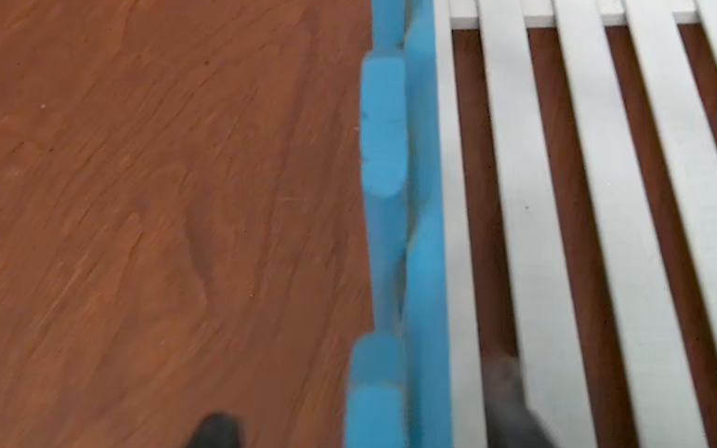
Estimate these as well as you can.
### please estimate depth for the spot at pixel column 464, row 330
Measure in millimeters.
Roughly 234 millimeters

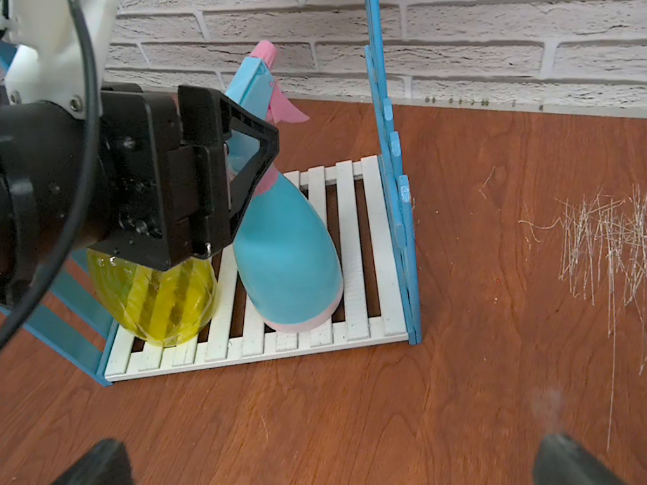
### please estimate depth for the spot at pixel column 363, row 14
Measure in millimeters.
Roughly 540 millimeters

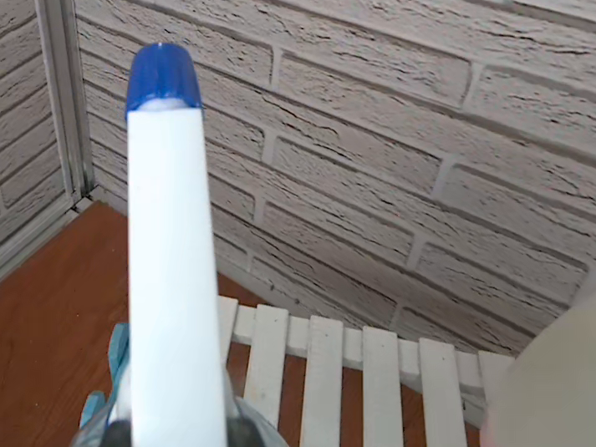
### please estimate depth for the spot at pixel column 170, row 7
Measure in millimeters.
Roughly 574 millimeters

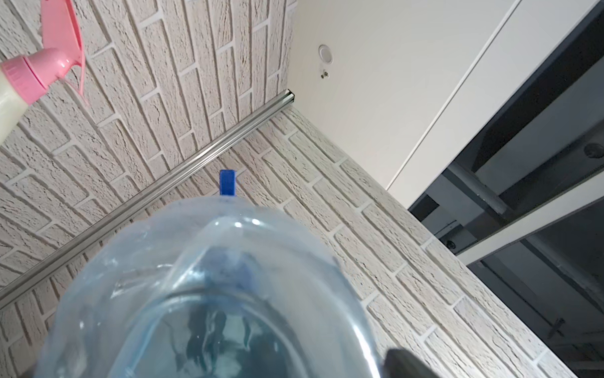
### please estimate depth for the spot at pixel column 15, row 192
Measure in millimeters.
Roughly 519 millimeters

